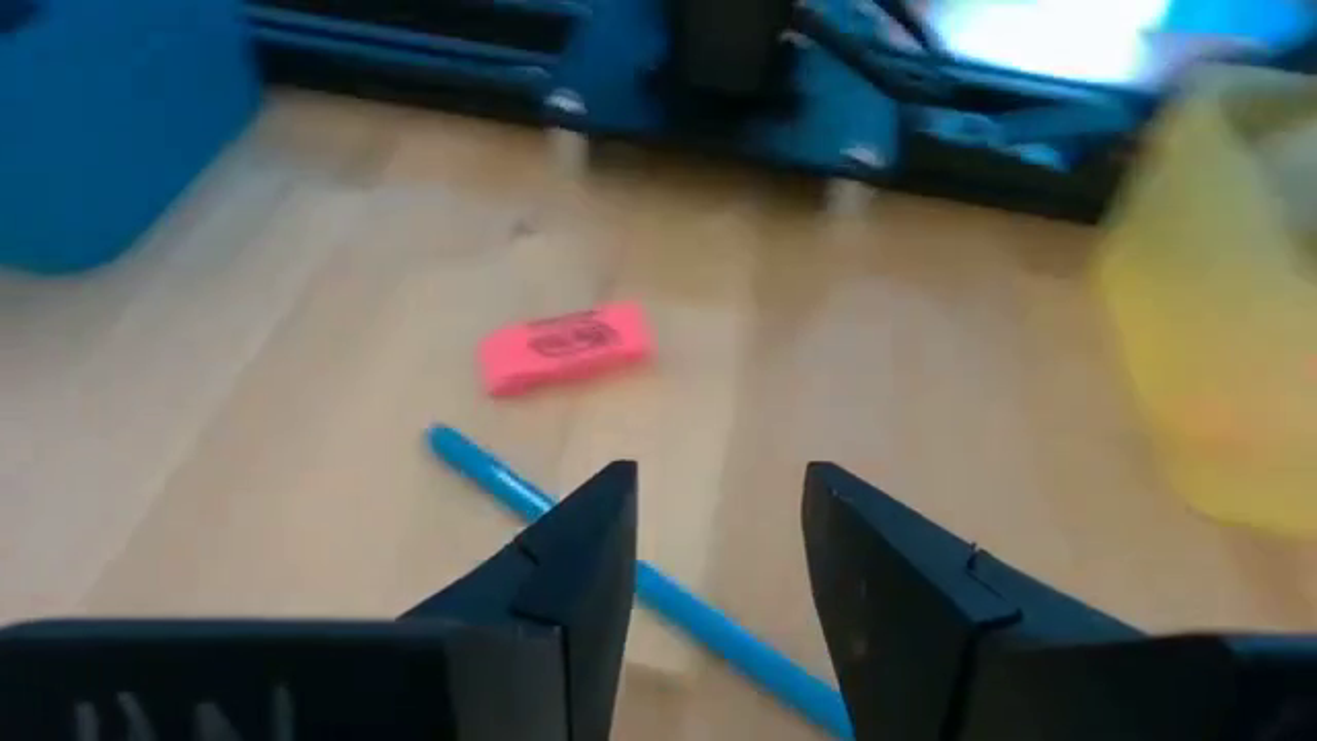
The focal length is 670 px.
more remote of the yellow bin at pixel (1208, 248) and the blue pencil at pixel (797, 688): The yellow bin
